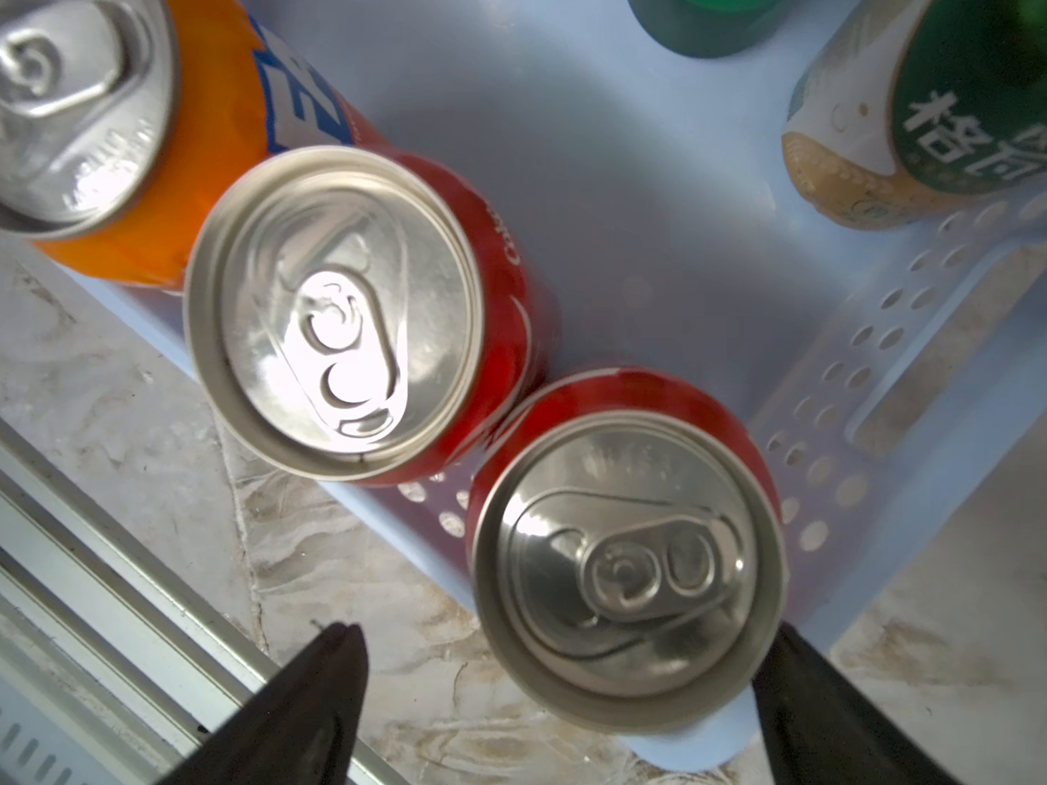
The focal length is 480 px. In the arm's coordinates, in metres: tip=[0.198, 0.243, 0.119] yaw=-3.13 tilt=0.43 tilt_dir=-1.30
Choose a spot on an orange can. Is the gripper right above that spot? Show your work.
Orange can: pixel (110, 93)
Going straight down, the gripper lands at: (562, 647)
Error right in the image: about -0.079 m
Error up in the image: about 0.097 m
Image right, in the arm's axes = (cos(yaw), sin(yaw)) = (cos(-3.13), sin(-3.13)) = (-1.000, -0.012)
Image up, in the arm's axes = (-sin(yaw), cos(yaw)) = (0.012, -1.000)
Move = error right * image right + error up * image up = -0.079 * (-1.000, -0.012) + 0.097 * (0.012, -1.000) = (0.080, -0.096) m
Goal = tip + move = (0.198, 0.243) + (0.080, -0.096) = (0.278, 0.147) m
Distance to move = sqrt(0.080^2 + (-0.096)^2) = 0.125 m
Lined up (within 0.02 m)? 0.125 >= 0.02, so no
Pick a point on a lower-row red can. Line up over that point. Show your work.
Lower-row red can: pixel (623, 529)
Going straight down, the gripper lands at: (562, 647)
Error right in the image: about 0.012 m
Error up in the image: about 0.028 m
Image right, in the arm's axes = (cos(yaw), sin(yaw)) = (cos(-3.13), sin(-3.13)) = (-1.000, -0.012)
Image up, in the arm's axes = (-sin(yaw), cos(yaw)) = (0.012, -1.000)
Move = error right * image right + error up * image up = 0.012 * (-1.000, -0.012) + 0.028 * (0.012, -1.000) = (-0.012, -0.028) m
Goal = tip + move = (0.198, 0.243) + (-0.012, -0.028) = (0.186, 0.215) m
Distance to move = sqrt((-0.012)^2 + (-0.028)^2) = 0.030 m
Lined up before the move (within 0.02 m)? 0.030 >= 0.02, so no
